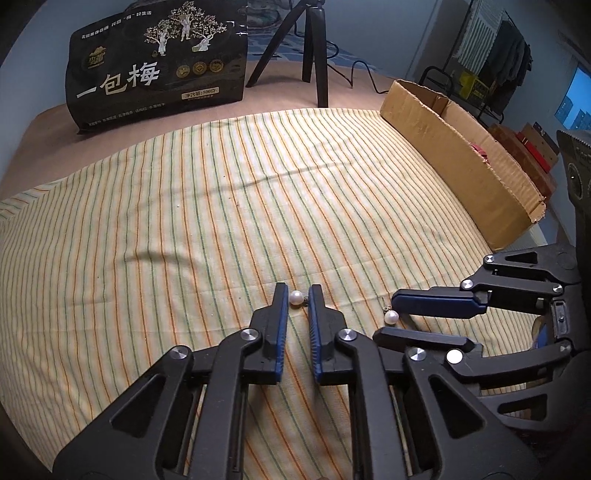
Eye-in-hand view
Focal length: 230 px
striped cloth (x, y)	(185, 207)
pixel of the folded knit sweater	Not in this picture
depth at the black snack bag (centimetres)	16.5
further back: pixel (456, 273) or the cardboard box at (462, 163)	cardboard box at (462, 163)
